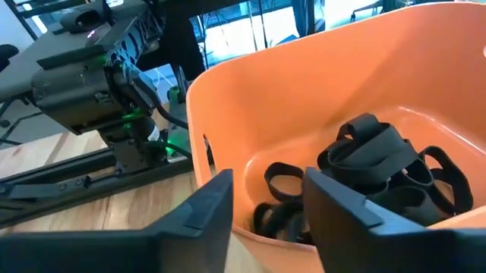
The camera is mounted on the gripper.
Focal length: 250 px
if the hand moves 10 inches straight ahead, does it still fall short of the orange basket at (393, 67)
Answer: No.
Shift needed to aim at the orange basket, excluding any forward motion? Reply in plain English.
Answer: 6.0 inches to the right and 1.3 inches up, then it's aligned.
